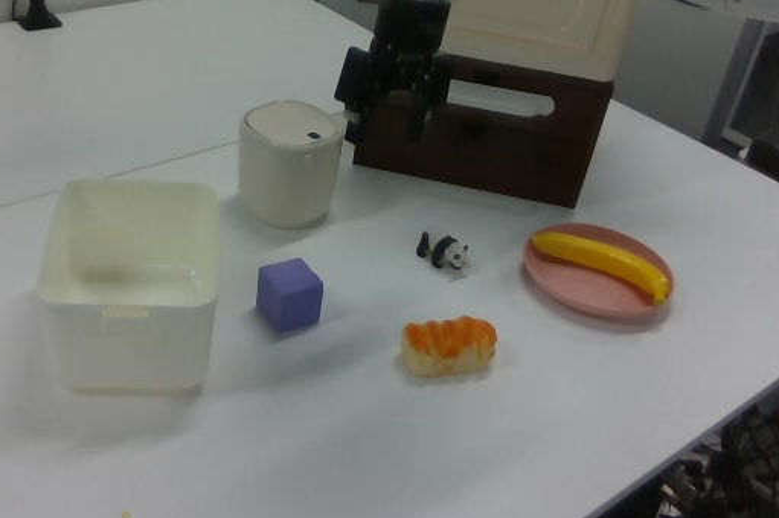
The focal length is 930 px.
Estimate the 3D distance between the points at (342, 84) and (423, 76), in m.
0.095
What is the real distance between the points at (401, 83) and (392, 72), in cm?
2.5
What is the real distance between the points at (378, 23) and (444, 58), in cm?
9.9
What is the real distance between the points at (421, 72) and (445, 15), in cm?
6.8
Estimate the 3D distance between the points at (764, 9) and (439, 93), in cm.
42.7
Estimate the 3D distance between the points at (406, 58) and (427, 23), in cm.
5.1
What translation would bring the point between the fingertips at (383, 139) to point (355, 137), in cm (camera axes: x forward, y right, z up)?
-3.8, -3.3, -0.1
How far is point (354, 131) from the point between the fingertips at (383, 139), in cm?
5.4
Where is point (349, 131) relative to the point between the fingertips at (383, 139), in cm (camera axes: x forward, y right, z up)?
-4.1, -4.0, 0.5
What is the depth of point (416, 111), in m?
1.063
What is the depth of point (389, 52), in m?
0.983
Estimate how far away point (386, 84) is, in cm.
99.1
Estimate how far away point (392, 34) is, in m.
0.972
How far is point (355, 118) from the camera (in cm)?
100.0
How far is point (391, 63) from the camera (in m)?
0.990
